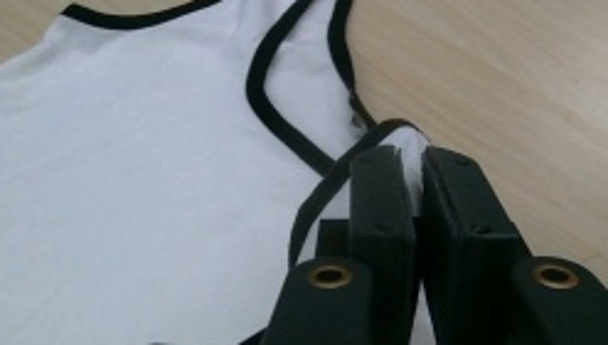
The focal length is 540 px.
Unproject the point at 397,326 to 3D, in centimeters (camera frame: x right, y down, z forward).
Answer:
(1.4, 2.2, 7.6)

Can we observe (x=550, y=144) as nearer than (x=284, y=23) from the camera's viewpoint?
Yes

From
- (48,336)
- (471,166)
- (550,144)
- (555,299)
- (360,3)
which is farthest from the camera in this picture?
(360,3)

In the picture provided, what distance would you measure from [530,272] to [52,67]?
0.269 meters

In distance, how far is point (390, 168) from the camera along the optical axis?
9.9cm

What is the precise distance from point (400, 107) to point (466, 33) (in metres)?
0.069

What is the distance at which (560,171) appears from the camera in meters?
0.229

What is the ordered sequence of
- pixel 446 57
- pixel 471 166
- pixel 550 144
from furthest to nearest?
1. pixel 446 57
2. pixel 550 144
3. pixel 471 166

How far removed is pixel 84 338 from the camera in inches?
7.80

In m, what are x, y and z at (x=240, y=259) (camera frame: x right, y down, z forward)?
(-0.024, 0.034, 0.212)

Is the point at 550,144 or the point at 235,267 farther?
the point at 550,144

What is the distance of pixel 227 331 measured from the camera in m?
0.195

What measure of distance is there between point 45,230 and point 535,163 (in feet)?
0.685

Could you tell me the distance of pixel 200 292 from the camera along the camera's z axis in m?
0.205

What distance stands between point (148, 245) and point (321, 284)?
161 mm

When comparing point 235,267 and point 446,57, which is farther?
point 446,57

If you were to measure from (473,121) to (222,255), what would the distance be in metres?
0.130

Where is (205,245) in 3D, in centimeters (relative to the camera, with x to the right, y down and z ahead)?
(-3.8, 2.8, 21.6)

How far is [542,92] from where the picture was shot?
0.257m

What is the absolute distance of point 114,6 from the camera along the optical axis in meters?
0.313

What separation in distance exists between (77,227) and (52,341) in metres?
0.046

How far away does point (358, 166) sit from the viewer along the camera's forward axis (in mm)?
103

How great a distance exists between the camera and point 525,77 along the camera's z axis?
0.264 metres
